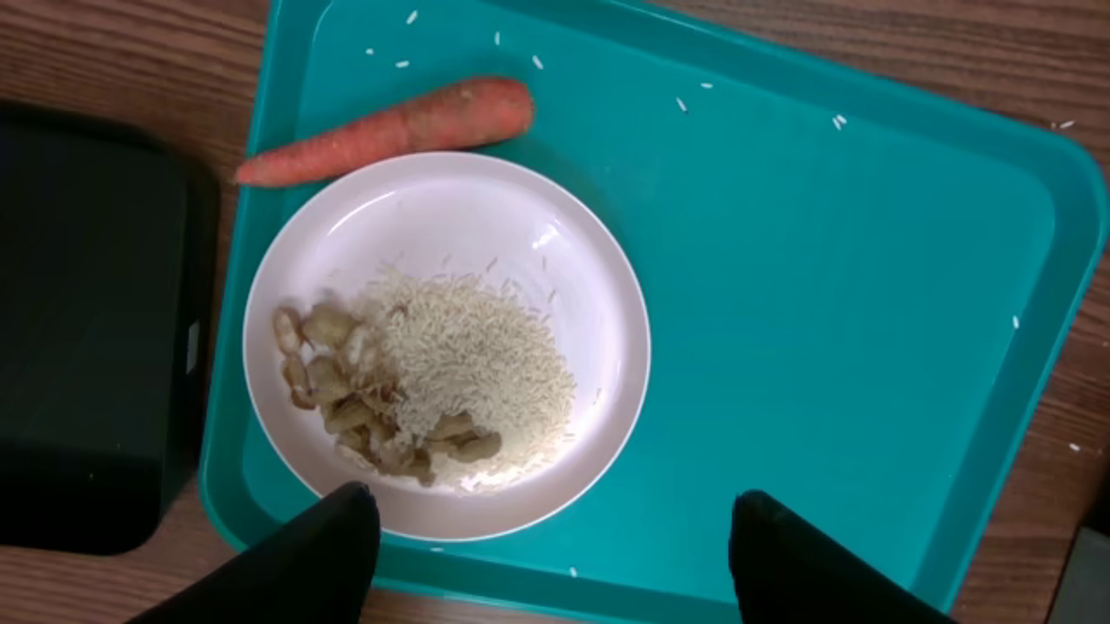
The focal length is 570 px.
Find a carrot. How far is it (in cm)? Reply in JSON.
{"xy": [476, 113], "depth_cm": 23.3}
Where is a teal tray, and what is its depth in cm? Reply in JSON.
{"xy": [845, 250], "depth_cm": 28.8}
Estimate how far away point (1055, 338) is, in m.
0.291
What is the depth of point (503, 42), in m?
0.253
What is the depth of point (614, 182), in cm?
27.0
